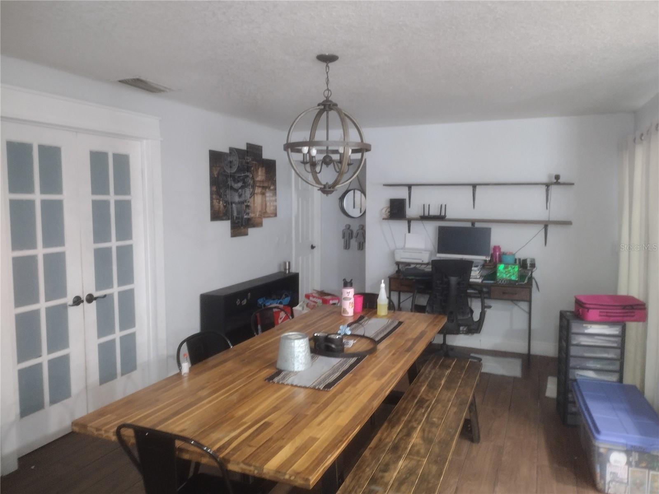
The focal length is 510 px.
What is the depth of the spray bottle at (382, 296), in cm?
384.3
